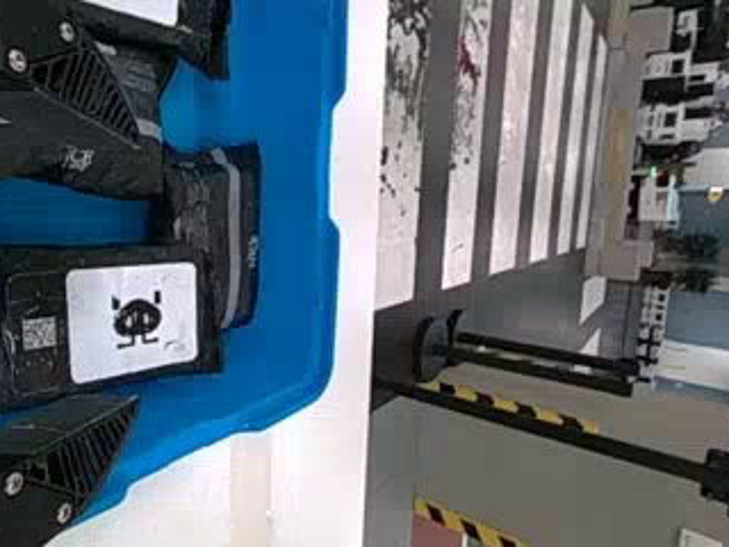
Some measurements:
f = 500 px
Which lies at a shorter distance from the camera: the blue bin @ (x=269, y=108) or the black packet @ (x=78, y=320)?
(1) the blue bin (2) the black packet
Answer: 2
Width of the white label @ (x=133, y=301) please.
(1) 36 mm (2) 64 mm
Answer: 2
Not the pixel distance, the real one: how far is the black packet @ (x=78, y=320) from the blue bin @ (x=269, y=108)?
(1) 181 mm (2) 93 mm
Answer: 1
